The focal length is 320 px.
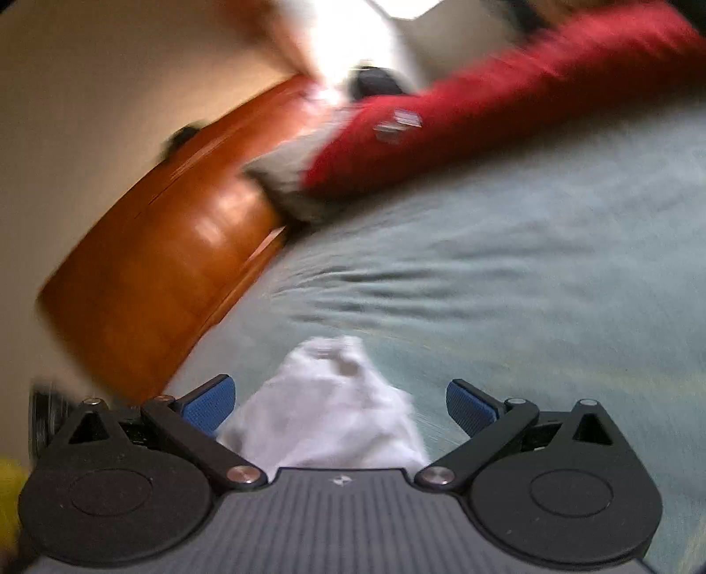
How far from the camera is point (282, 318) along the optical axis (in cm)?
57.5

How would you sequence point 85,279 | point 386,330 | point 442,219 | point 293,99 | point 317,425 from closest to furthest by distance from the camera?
point 317,425 → point 386,330 → point 442,219 → point 85,279 → point 293,99

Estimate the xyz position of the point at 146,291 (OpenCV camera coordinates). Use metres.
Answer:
(-0.592, -0.040, 0.883)

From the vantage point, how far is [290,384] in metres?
0.323

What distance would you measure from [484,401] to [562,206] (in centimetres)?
28.3

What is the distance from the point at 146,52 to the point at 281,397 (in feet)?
4.985

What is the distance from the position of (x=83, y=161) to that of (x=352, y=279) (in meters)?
1.097

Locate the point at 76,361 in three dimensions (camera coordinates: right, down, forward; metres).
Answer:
(-0.873, 0.190, 0.819)

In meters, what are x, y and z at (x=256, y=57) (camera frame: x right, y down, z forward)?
(-0.394, -1.147, 1.182)

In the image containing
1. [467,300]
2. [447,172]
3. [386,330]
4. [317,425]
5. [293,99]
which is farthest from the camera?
[293,99]

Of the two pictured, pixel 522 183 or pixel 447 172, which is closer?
pixel 522 183

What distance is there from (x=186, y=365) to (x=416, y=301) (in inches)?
29.64

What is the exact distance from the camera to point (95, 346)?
786mm

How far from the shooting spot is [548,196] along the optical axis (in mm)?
302

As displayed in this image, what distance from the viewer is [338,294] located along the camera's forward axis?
48.8 centimetres

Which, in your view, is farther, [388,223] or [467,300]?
[388,223]

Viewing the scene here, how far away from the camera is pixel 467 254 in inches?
13.40

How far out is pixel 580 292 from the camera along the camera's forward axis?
0.196 m

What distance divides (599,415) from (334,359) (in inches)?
10.23

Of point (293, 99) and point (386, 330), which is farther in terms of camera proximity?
point (293, 99)

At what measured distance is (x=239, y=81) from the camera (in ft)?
3.756

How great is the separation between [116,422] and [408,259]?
39.5 centimetres

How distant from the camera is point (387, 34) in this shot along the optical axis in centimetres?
172.1
